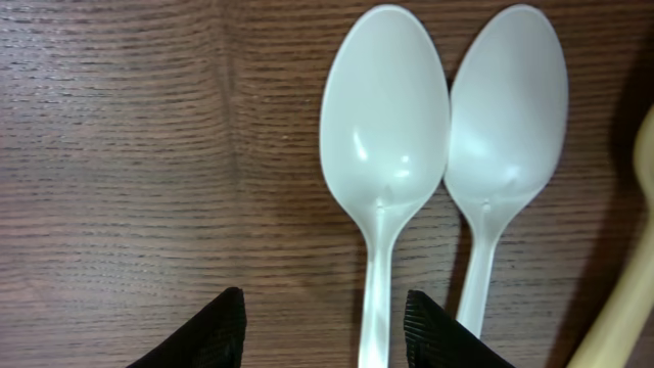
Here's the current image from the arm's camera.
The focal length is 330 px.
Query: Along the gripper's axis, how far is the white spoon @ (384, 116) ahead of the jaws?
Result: around 2.2 centimeters
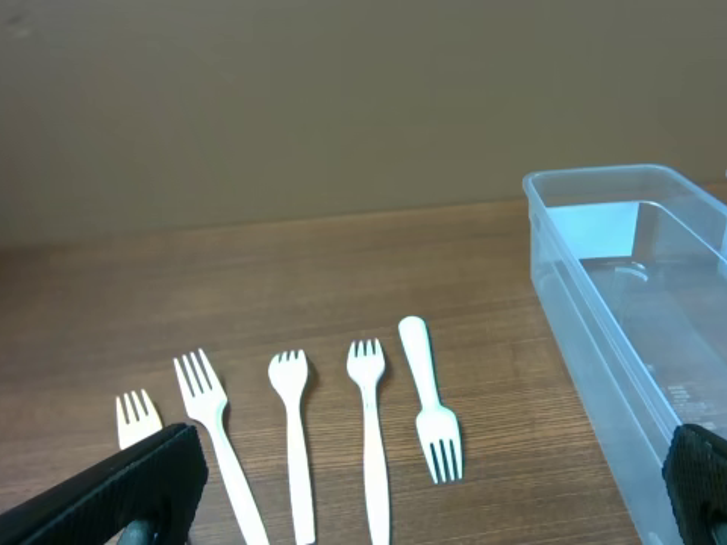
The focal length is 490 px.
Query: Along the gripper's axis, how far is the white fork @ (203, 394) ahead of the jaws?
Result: around 21.1 centimeters
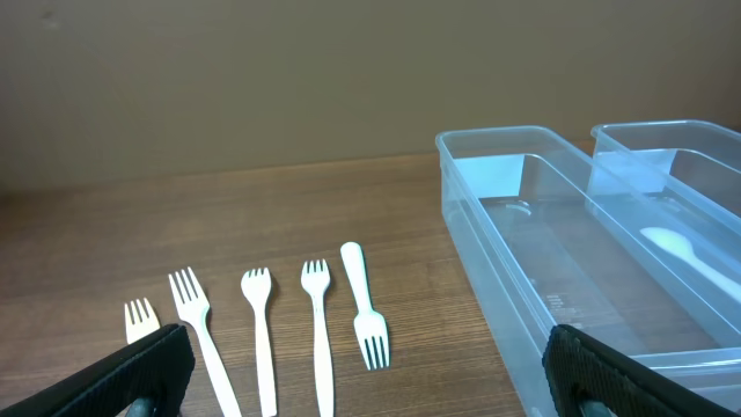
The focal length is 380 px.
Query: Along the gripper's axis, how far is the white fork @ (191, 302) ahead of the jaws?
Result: around 20.9 centimeters
